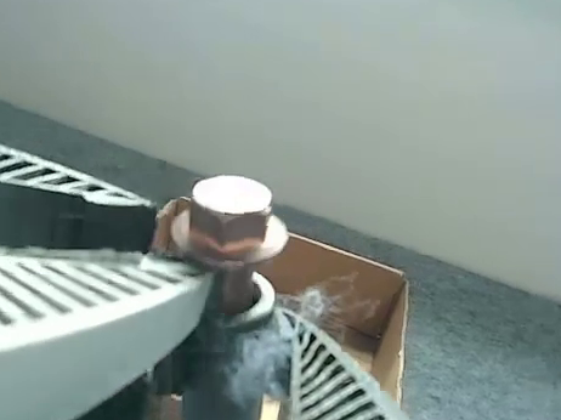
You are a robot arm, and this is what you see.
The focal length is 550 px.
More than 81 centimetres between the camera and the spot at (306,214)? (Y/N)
N
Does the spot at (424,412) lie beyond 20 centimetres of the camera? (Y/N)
Y
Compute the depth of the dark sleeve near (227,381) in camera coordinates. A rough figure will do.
11 centimetres
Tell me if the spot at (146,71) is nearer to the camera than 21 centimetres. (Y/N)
N
